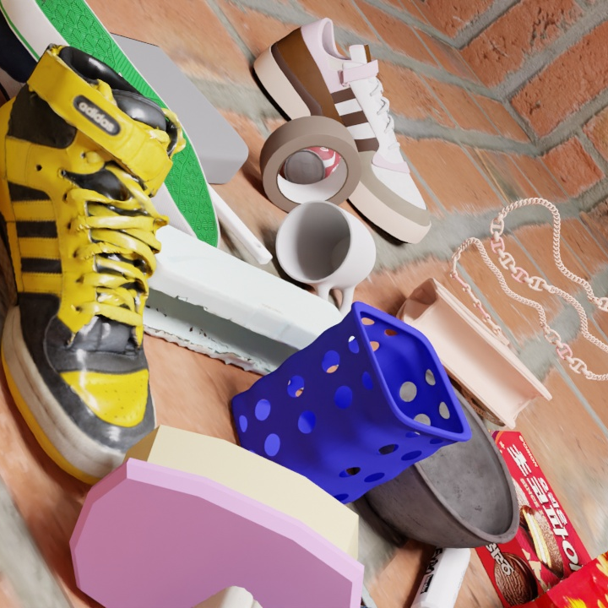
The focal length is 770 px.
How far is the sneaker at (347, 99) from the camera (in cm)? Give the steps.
Opposite edges: (279, 39), (428, 231)
Real size across the view ≈ 28.8 cm
Apparent size = √((428 - 279)² + (231 - 39)²) = 243 px
Depth = focal length × real size / apparent size = 770 × 28.8 / 243 = 91.3 cm
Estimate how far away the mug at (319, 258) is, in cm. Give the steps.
Opposite edges: (284, 218), (366, 278)
Real size across the view ≈ 9.0 cm
Apparent size = √((366 - 284)² + (278 - 218)²) = 102 px
Depth = focal length × real size / apparent size = 770 × 9.0 / 102 = 67.9 cm
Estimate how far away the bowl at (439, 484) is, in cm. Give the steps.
Opposite edges: (480, 417), (386, 524)
Real size across the view ≈ 10.5 cm
Apparent size = √((480 - 386)² + (524 - 417)²) = 142 px
Depth = focal length × real size / apparent size = 770 × 10.5 / 142 = 56.9 cm
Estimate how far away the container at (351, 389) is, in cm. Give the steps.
Opposite edges: (240, 447), (431, 344)
Real size across the view ≈ 13.6 cm
Apparent size = √((431 - 240)² + (447 - 344)²) = 217 px
Depth = focal length × real size / apparent size = 770 × 13.6 / 217 = 48.3 cm
